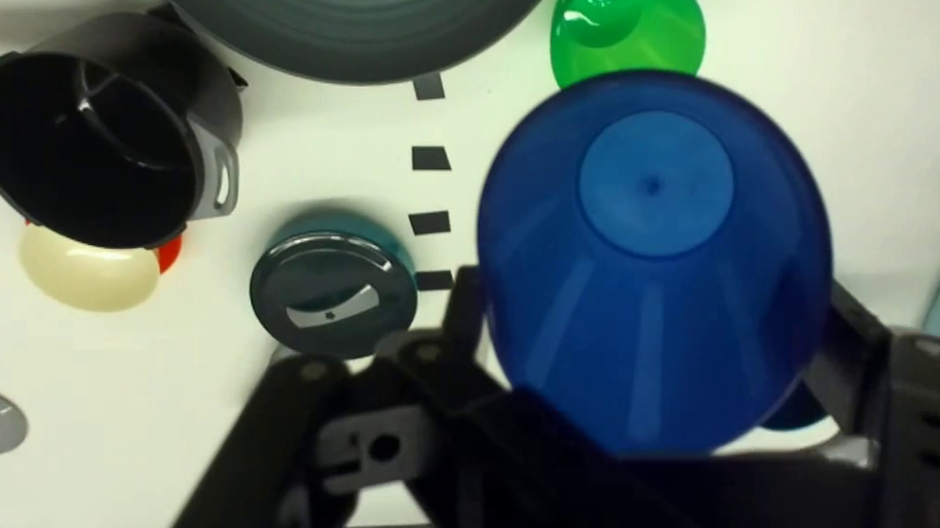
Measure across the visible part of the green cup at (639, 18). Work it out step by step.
Physical span: about 8.1 cm
Edge pixels: (551, 27), (702, 13)
Span in the image = sqrt((702 - 551)^2 + (27 - 13)^2) = 152 px
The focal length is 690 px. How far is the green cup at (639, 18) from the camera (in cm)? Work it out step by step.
Depth = focal length * physical span / span in the image = 690 * 8.1 / 152 = 36.8 cm
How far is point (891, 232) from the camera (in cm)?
50.8
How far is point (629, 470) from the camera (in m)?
0.084
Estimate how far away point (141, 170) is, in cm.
43.0
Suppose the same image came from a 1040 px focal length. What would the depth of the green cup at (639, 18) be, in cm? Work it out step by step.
Depth = focal length * physical span / span in the image = 1040 * 8.1 / 152 = 55.4 cm
